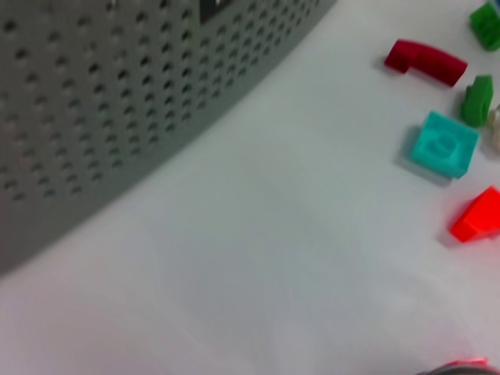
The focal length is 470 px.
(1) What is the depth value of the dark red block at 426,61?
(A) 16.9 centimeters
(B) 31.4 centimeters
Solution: B
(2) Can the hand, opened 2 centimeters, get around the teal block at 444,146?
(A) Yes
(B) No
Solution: B
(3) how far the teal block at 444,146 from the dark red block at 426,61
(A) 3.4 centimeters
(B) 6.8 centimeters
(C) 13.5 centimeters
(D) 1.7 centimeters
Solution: B
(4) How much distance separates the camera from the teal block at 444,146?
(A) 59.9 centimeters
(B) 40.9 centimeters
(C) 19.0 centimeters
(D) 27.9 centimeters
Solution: D
